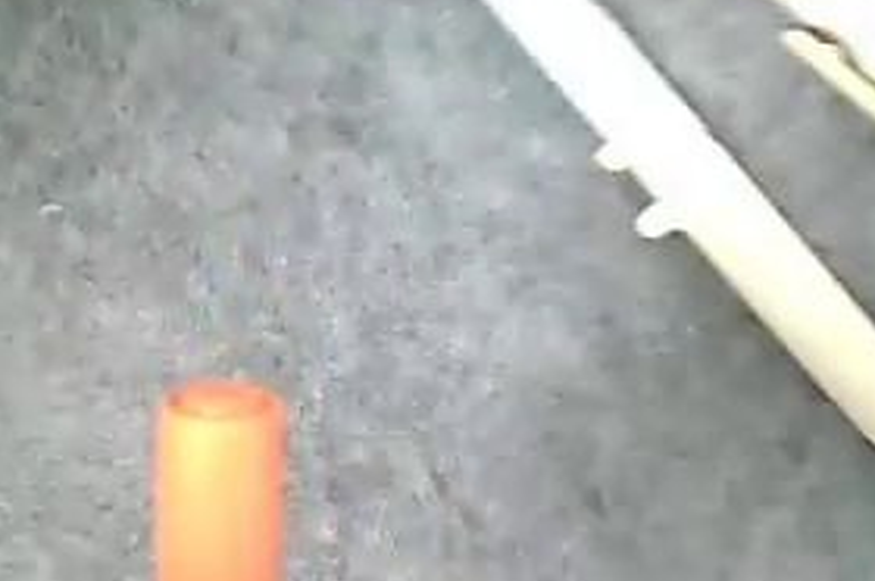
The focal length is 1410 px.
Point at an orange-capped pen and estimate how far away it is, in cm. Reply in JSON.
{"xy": [217, 535], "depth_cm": 12.0}
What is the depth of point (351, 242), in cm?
22.3
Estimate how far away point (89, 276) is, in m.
0.22
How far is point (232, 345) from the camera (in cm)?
22.4
